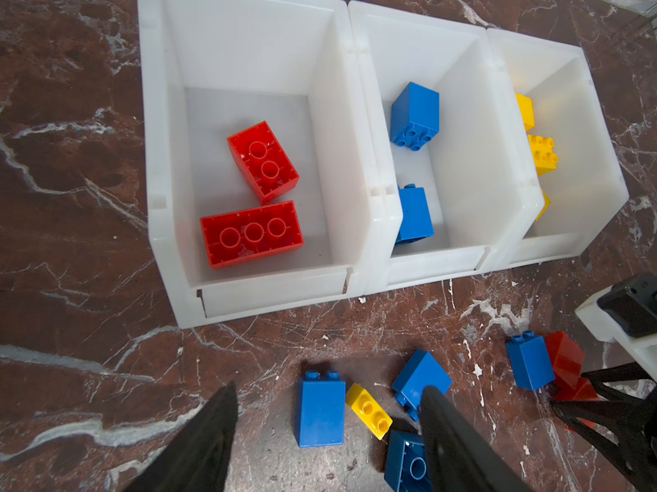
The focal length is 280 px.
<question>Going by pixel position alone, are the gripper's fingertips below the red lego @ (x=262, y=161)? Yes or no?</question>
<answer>Yes</answer>
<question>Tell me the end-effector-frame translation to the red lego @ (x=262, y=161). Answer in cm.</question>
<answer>Left: 4.8 centimeters, up: 4.7 centimeters, forward: 14.6 centimeters</answer>
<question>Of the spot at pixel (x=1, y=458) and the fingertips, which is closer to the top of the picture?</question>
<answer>The fingertips</answer>
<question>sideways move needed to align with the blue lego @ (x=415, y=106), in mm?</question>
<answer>Right: 78 millimeters</answer>
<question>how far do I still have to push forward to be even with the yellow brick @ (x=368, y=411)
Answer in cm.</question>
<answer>6.2 centimeters</answer>
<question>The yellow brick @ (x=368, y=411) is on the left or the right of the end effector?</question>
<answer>Right</answer>
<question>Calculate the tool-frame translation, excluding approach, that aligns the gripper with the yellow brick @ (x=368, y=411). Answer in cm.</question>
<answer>Right: 2.9 centimeters, down: 9.7 centimeters</answer>
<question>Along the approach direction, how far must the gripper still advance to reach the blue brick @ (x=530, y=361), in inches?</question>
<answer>4.6 inches</answer>
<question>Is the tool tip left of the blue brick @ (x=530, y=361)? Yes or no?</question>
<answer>Yes</answer>
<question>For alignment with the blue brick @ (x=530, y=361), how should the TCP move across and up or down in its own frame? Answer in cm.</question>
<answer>Right: 18.6 centimeters, down: 11.5 centimeters</answer>
